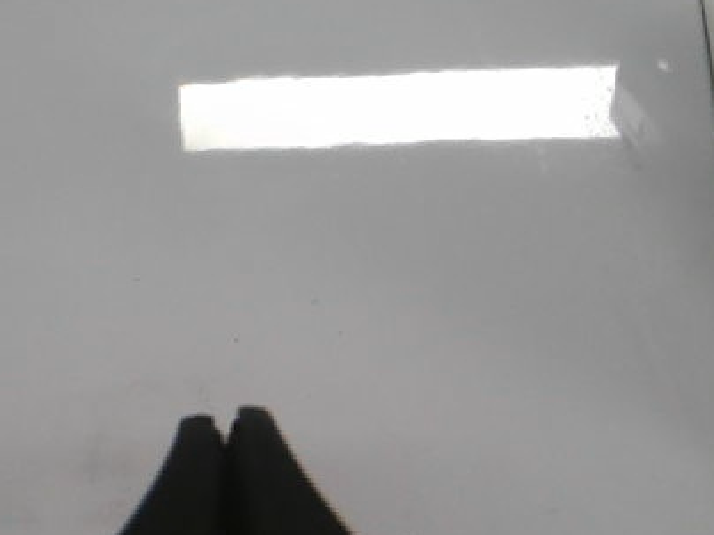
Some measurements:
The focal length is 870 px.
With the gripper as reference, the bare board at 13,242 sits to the left.
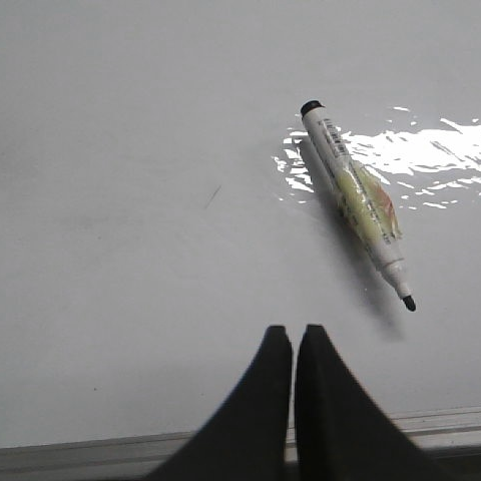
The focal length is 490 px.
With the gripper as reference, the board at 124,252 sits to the left.
